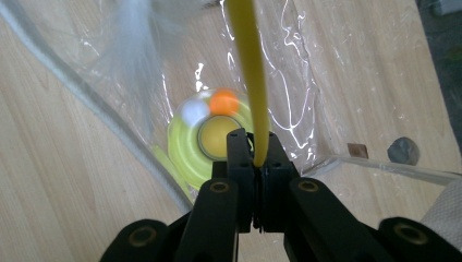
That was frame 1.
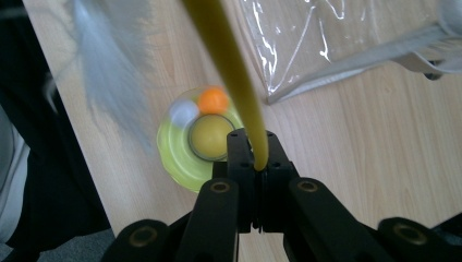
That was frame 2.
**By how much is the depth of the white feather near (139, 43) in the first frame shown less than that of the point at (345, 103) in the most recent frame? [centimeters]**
7.1 centimeters

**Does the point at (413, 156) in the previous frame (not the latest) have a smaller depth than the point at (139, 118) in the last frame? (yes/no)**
no

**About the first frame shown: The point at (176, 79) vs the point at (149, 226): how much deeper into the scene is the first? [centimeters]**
21.7 centimeters

